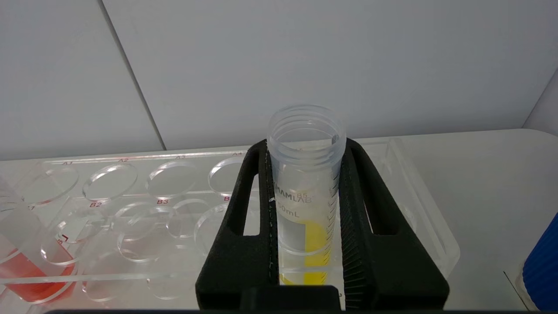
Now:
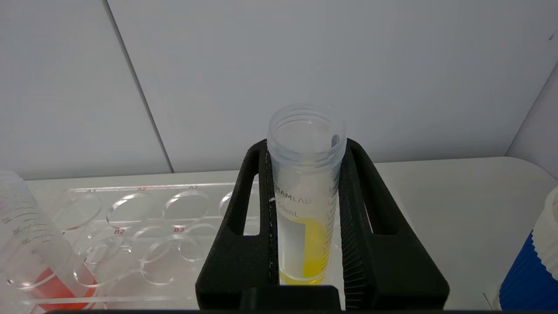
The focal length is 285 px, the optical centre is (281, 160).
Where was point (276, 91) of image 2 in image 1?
[273, 57]
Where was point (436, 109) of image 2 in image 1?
[448, 76]
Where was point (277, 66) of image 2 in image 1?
[274, 28]
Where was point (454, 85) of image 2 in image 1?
[469, 48]
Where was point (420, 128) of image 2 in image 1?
[430, 98]
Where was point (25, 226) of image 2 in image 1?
out of view
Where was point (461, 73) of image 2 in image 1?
[477, 33]
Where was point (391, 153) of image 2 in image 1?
[398, 126]
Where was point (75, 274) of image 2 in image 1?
[43, 251]
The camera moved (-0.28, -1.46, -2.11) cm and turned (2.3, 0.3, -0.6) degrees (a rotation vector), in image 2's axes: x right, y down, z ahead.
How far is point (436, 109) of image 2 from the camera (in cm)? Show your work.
In image 1: (448, 76)
Lens distortion: small
Without the rotation = (448, 76) rotated by (-2.3, -0.3, 0.6) degrees = (445, 90)
Parallax in y = 90 - 109 = -19 px
Pixels from centre = 90 - 160 = -70 px
Depth = (focal length × move down - pixels from centre × move ahead) / parallax = (285 × (-1.46) - (-70) × (-2.11)) / (-19) = (-416.1 - 147.7) / (-19) = -563.8 / (-19) = 29.7 cm
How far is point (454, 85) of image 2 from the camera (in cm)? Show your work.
In image 1: (469, 48)
Lens distortion: small
Without the rotation = (469, 48) rotated by (-2.3, -0.3, 0.6) degrees = (465, 63)
Parallax in y = 63 - 85 = -22 px
Pixels from centre = 63 - 160 = -97 px
Depth = (focal length × move down - pixels from centre × move ahead) / parallax = (285 × (-1.46) - (-97) × (-2.11)) / (-22) = (-416.1 - 204.67) / (-22) = -620.77 / (-22) = 28.2 cm
